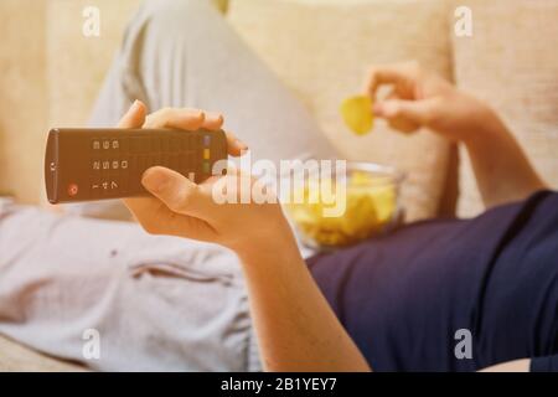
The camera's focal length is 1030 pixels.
> Along its longest axis, how long is the bowl of potato chips at (358, 207)?
Around 13.7 cm.
> Can I get the width of the black remote control at (123, 160)?
Around 5.4 cm.
> To pick up the potato chip held in hand at (358, 114), how wide is it across?
Around 5.0 cm.
> depth from camera for the potato chip held in hand at (358, 114)
Around 131.1 cm.
> the black remote control at (123, 160) vs the bowl of potato chips at (358, 207), which is further away
The bowl of potato chips.
> How far is the bowl of potato chips at (358, 207) to the black remote control at (123, 160)?
Around 40.9 cm.
